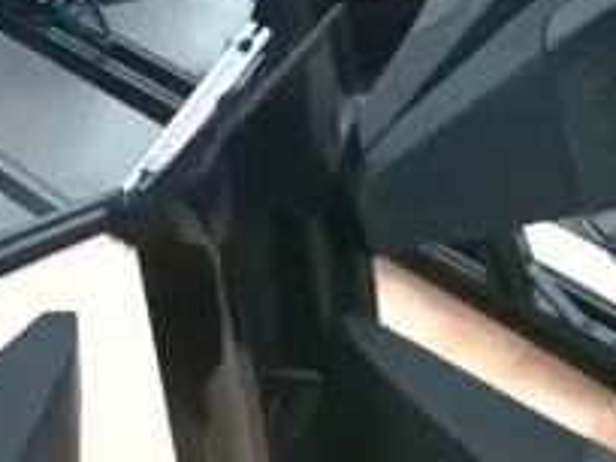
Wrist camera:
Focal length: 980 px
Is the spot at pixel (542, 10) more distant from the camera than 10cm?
Yes
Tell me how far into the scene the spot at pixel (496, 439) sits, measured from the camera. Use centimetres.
Approximately 8.0cm
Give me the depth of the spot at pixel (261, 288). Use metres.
Approximately 0.125m
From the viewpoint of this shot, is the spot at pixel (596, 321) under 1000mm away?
Yes
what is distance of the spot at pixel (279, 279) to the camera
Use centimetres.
Approximately 12.9cm
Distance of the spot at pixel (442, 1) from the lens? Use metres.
Approximately 0.171m
